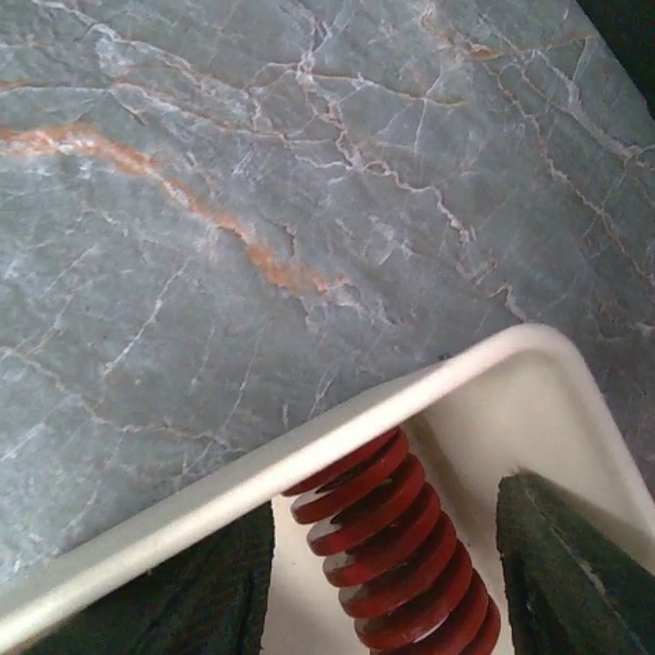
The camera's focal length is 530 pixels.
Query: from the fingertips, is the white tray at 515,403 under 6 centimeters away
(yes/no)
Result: yes
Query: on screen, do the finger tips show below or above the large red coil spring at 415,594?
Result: above
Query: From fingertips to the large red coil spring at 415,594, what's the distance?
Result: approx. 1.6 centimeters
